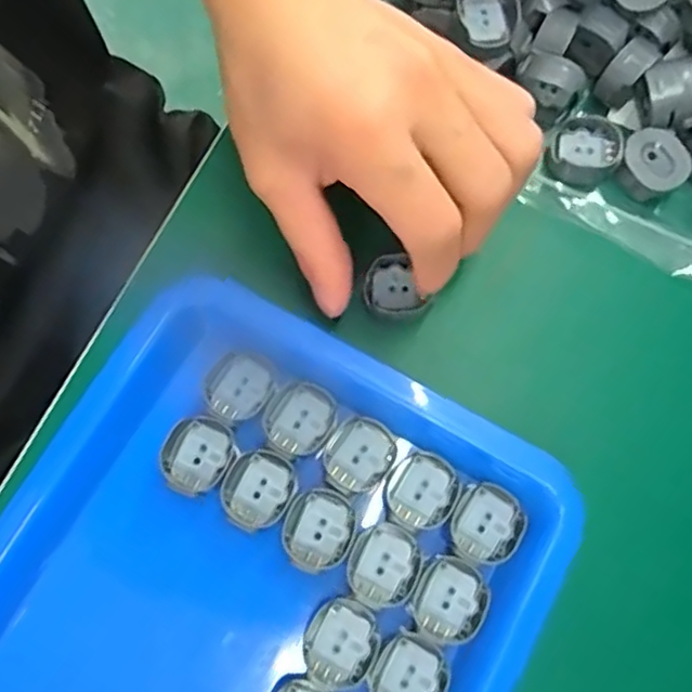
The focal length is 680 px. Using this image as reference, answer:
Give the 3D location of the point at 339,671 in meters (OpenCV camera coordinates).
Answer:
(-0.002, 0.112, 0.233)

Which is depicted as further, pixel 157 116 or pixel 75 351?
pixel 157 116

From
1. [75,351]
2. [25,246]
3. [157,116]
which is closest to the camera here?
[25,246]

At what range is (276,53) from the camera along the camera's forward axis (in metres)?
0.212

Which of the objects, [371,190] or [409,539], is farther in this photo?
[409,539]

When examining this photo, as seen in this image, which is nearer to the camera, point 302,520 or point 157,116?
point 302,520

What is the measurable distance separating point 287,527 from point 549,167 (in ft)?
0.605

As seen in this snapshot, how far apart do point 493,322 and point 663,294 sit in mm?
74

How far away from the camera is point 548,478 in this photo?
0.778 ft

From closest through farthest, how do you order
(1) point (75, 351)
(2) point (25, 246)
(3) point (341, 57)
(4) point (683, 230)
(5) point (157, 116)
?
(3) point (341, 57)
(4) point (683, 230)
(2) point (25, 246)
(1) point (75, 351)
(5) point (157, 116)

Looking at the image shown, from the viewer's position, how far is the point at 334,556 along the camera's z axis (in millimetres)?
243

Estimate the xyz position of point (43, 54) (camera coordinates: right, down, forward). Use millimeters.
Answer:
(-136, -131, 305)

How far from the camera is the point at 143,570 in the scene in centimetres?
24.9

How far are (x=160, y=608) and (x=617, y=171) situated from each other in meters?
0.252

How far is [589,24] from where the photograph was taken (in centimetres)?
28.6

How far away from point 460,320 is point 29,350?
23.2 cm

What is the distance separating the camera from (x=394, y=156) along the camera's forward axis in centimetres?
20.7

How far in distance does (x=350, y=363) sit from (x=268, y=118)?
0.089 m

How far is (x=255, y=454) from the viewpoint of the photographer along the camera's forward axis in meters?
0.252

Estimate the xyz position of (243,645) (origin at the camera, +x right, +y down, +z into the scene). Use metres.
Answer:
(-0.037, 0.107, 0.241)

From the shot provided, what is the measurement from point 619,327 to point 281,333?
0.155 m

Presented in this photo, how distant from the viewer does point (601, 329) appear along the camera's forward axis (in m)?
0.306

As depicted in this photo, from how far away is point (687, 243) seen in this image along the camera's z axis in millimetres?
285
